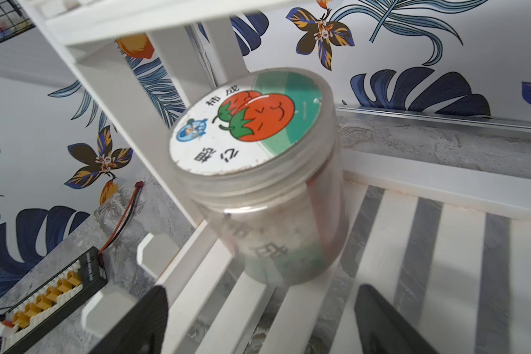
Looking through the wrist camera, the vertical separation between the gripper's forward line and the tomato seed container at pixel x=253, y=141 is 1.8 inches up.
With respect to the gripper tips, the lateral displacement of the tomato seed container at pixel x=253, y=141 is 0.2 inches to the left.
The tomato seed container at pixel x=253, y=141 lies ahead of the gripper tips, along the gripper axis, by 1.3 inches.
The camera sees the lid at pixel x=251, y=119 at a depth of 4.6 inches.
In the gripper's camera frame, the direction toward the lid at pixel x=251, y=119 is up.
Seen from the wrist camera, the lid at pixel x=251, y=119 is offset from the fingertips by 0.3 inches to the left.
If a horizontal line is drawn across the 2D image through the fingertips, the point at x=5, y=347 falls below it.
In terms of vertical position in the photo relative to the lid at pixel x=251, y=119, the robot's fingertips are further down.
